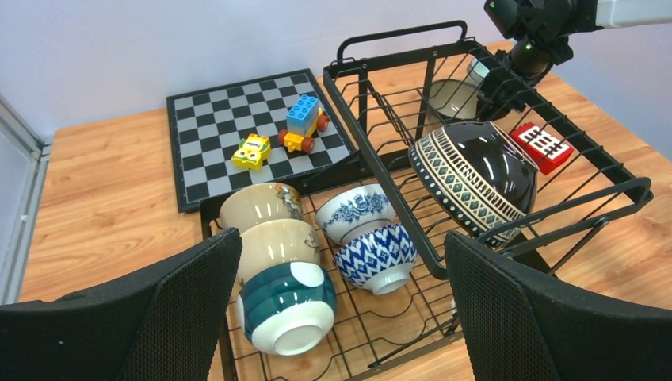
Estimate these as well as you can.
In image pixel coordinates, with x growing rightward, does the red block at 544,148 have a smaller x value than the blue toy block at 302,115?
No.
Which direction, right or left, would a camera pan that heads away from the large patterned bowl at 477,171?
Left.
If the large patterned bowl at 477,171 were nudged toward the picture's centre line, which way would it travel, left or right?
Left.
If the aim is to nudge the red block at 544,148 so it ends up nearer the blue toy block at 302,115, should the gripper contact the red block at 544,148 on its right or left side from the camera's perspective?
Right.
